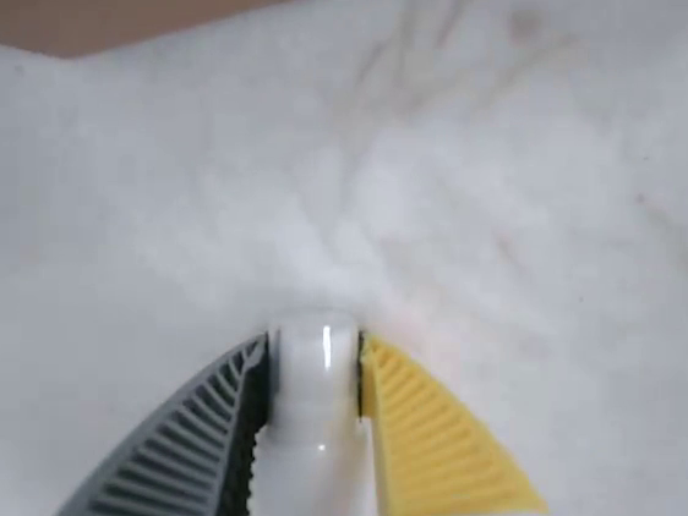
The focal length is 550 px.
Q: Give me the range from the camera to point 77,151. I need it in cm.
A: Maybe 14.9 cm.
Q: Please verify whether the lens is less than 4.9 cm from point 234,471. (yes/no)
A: No
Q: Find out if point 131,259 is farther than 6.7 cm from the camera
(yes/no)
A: Yes
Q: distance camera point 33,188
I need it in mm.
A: That's 152 mm.
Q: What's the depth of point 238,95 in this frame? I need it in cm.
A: Somewhere near 14.5 cm.
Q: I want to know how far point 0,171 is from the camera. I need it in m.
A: I'd estimate 0.151 m.
